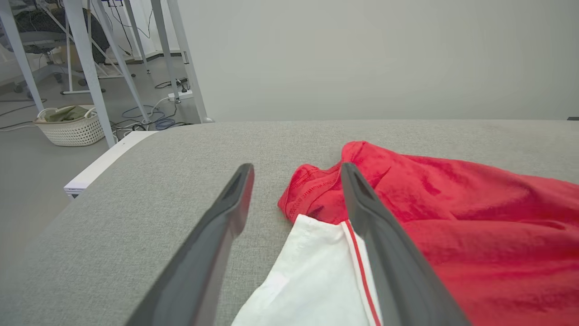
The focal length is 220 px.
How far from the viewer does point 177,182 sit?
0.305 m

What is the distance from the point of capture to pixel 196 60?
2.082 ft

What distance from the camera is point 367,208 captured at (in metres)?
0.079

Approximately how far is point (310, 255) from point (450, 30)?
2.054 ft

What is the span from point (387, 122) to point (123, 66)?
1319 mm

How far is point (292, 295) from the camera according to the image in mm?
181

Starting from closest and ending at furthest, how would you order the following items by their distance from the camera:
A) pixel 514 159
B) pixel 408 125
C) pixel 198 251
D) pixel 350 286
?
pixel 198 251, pixel 350 286, pixel 514 159, pixel 408 125

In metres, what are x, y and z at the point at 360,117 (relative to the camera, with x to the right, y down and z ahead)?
(0.222, -0.118, 0.680)

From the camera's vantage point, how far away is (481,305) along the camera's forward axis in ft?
0.544

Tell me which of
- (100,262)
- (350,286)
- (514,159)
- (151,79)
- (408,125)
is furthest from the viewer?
(151,79)

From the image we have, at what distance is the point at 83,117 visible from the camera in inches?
40.75

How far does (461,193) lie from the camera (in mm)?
245

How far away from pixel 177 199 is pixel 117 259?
0.085 meters

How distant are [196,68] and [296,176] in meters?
0.552

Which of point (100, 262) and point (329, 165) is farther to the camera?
point (329, 165)

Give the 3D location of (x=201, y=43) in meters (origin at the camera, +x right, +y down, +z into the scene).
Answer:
(-0.240, -0.313, 0.603)

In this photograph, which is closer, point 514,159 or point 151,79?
point 514,159

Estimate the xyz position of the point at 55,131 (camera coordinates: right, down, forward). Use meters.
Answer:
(-1.134, -0.118, 1.023)

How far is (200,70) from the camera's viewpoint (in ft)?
2.136

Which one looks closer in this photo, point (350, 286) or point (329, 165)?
point (350, 286)

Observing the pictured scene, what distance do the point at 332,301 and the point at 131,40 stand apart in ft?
9.924

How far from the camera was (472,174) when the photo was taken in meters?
0.255

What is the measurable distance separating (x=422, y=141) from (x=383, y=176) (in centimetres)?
14.2
